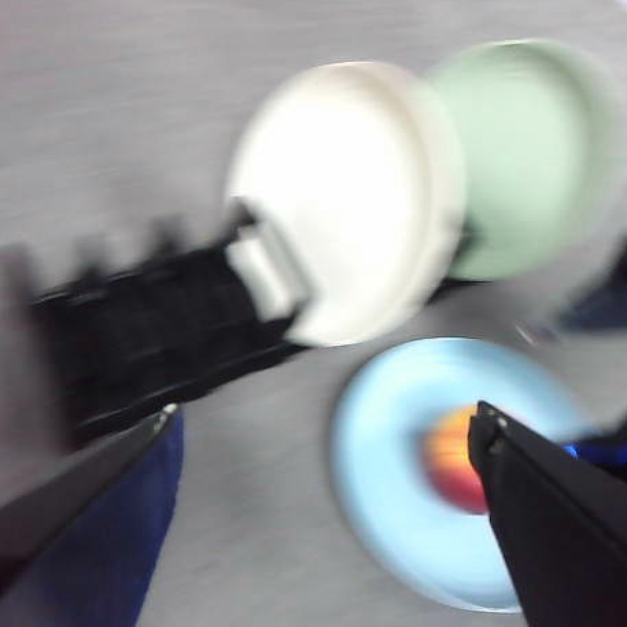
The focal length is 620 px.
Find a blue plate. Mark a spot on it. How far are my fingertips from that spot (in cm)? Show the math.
Where the fingertips would meet: pixel (328, 424), depth ≈ 13.3 cm
Blue plate: pixel (380, 436), depth ≈ 46.5 cm
Forward = object depth − fingertip depth = 46.5 − 13.3 = 33.2 cm
Right of the fingertips ≈ 3.9 cm
Down from the fingertips ≈ 7.7 cm
Distance = √(forward² + right² + down²) = √(33.2² + 3.9² + 7.7²) = 34.3 cm
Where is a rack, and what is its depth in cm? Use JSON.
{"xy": [155, 331], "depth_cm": 45.7}
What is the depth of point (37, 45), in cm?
63.3
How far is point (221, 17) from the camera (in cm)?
72.8
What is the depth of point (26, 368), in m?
0.440
